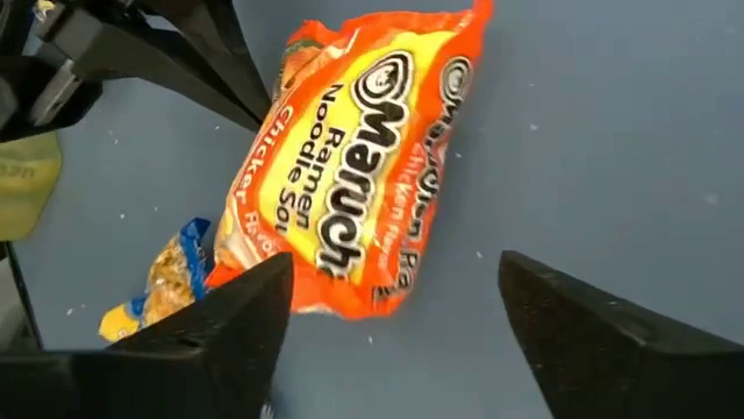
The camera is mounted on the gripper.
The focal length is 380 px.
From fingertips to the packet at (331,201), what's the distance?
It's 3.4 centimeters.
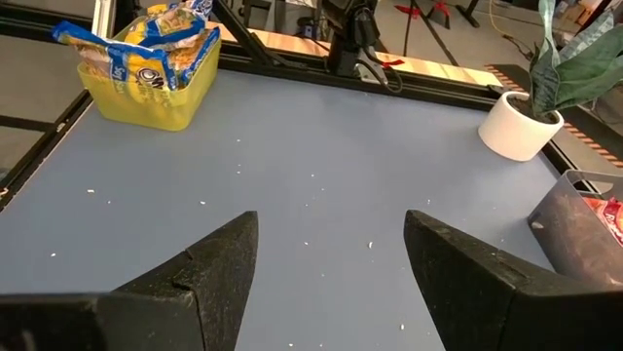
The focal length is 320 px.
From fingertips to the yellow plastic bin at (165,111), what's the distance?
It's 33.1 centimeters.
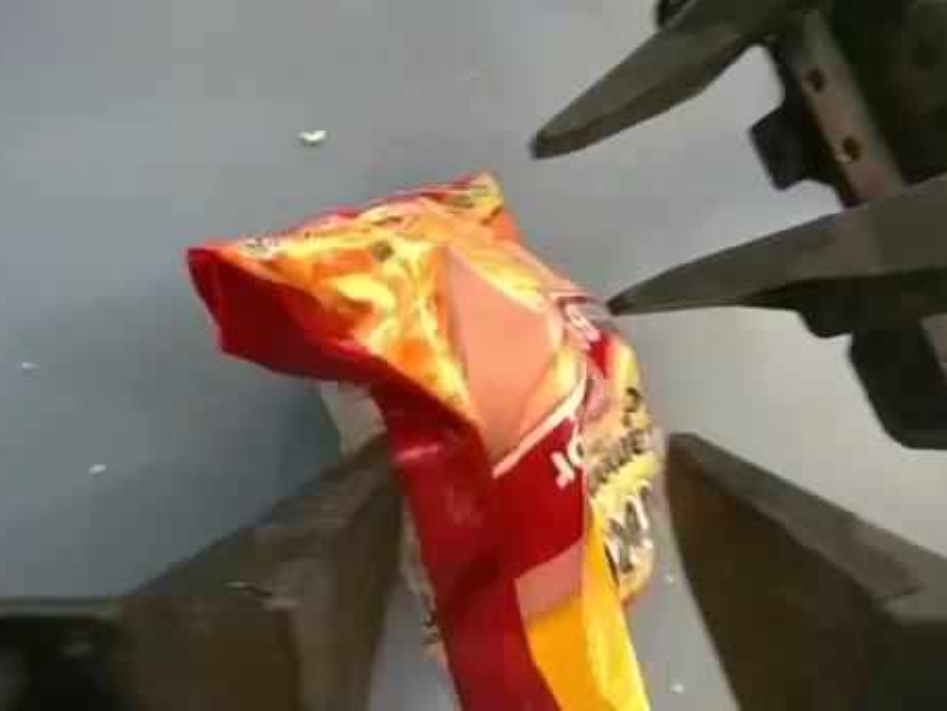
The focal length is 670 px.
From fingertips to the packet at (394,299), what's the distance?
It's 3.7 centimeters.
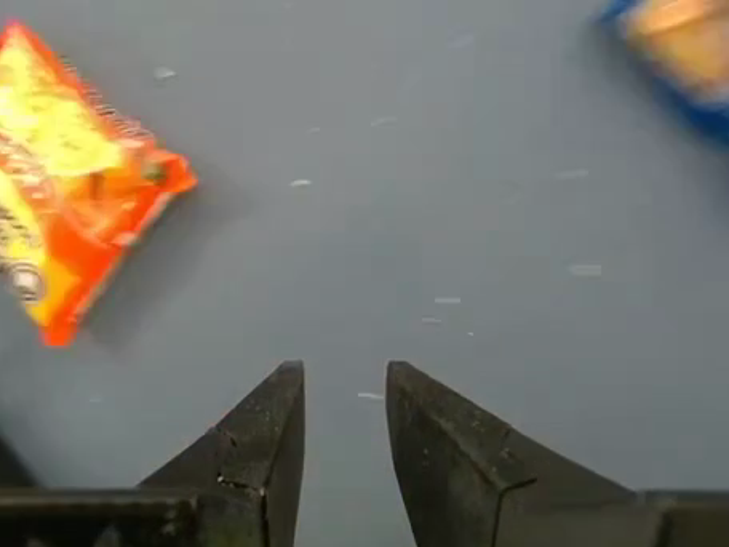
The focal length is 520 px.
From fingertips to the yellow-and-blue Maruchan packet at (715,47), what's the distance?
It's 21.1 centimeters.
